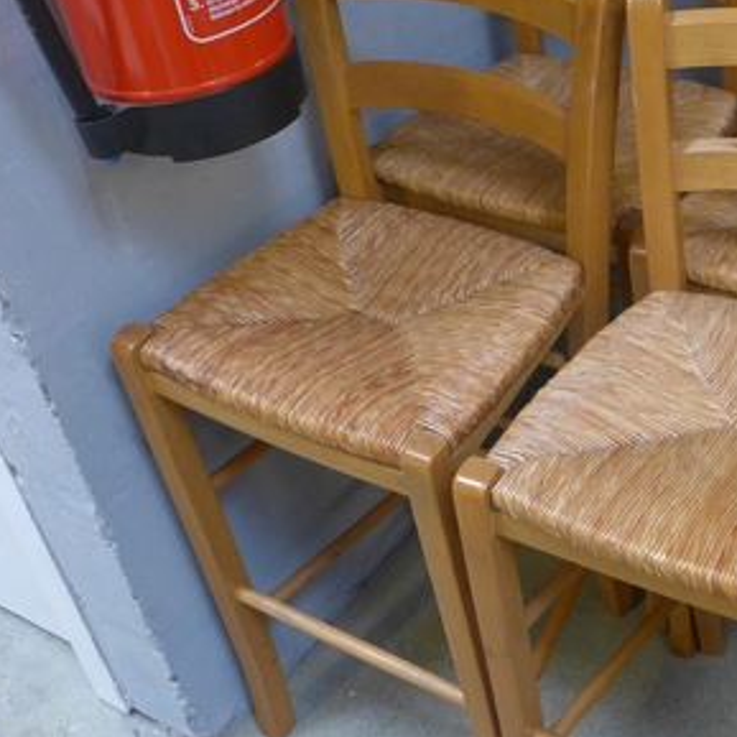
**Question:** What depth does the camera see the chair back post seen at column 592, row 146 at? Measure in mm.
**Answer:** about 1742 mm

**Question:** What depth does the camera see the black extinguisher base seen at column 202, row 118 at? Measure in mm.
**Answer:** about 1582 mm

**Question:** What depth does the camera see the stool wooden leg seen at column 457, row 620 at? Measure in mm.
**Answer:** about 1739 mm

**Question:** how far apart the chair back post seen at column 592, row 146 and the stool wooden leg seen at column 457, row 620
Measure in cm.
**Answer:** about 48 cm

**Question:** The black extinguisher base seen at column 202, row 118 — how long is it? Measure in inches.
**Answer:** about 8 in

